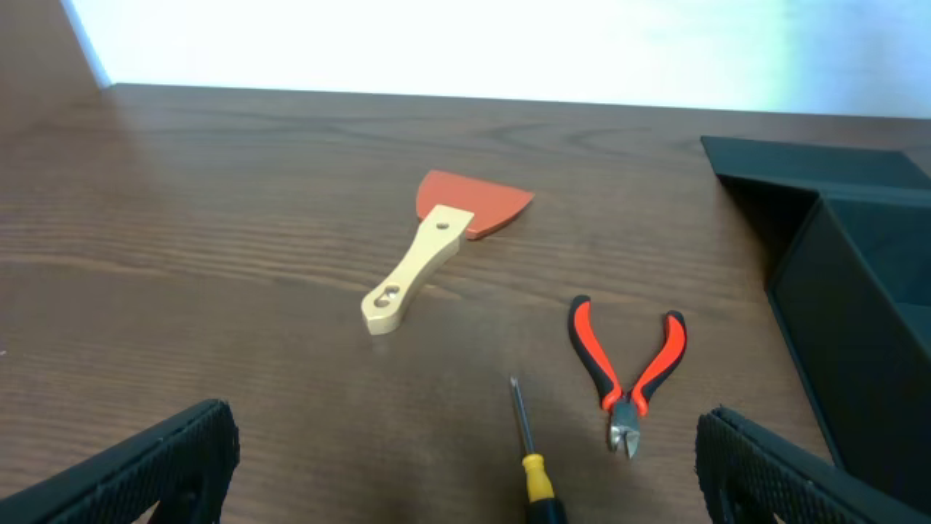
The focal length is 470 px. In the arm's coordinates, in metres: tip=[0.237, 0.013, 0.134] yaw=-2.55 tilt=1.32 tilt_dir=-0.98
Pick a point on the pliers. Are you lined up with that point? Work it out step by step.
Pliers: pixel (629, 406)
Spot straight below the gripper: below the image
Offset right in the image ≈ 0.087 m
Offset up in the image ≈ 0.092 m
Image right, in the arm's axes = (cos(yaw), sin(yaw)) = (cos(-2.55), sin(-2.55)) = (-0.830, -0.558)
Image up, in the arm's axes = (-sin(yaw), cos(yaw)) = (0.558, -0.830)
Move = offset right × image right + offset up × image up = 0.087 × (-0.830, -0.558) + 0.092 × (0.558, -0.830) = (-0.021, -0.125) m
Target = tip + move = (0.237, 0.013) + (-0.021, -0.125) = (0.216, -0.112) m
Distance to move = √((-0.021)² + (-0.125)²) = 0.127 m
Lined up (within 0.02 m)? 0.127 ≥ 0.02, so no
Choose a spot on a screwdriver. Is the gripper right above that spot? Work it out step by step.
Screwdriver: pixel (541, 488)
Spot straight below the gripper: below the image
Offset right in the image ≈ 0.035 m
Offset up in the image ≈ 0.047 m
Image right, in the arm's axes = (cos(yaw), sin(yaw)) = (cos(-2.55), sin(-2.55)) = (-0.830, -0.558)
Image up, in the arm's axes = (-sin(yaw), cos(yaw)) = (0.558, -0.830)
Move = offset right × image right + offset up × image up = 0.035 × (-0.830, -0.558) + 0.047 × (0.558, -0.830) = (-0.003, -0.059) m
Target = tip + move = (0.237, 0.013) + (-0.003, -0.059) = (0.234, -0.046) m
Distance to move = √((-0.003)² + (-0.059)²) = 0.059 m
Lined up (within 0.02 m)? 0.059 ≥ 0.02, so no
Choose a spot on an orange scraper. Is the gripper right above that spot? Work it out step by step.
Orange scraper: pixel (467, 205)
Spot straight below the gripper: below the image
Offset right in the image ≈ 0.000 m
Offset up in the image ≈ 0.274 m
Image right, in the arm's axes = (cos(yaw), sin(yaw)) = (cos(-2.55), sin(-2.55)) = (-0.830, -0.558)
Image up, in the arm's axes = (-sin(yaw), cos(yaw)) = (0.558, -0.830)
Move = offset right × image right + offset up × image up = 0.000 × (-0.830, -0.558) + 0.274 × (0.558, -0.830) = (0.153, -0.227) m
Target = tip + move = (0.237, 0.013) + (0.153, -0.227) = (0.390, -0.214) m
Distance to move = √(0.153² + (-0.227)²) = 0.274 m
Lined up (within 0.02 m)? 0.274 ≥ 0.02, so no
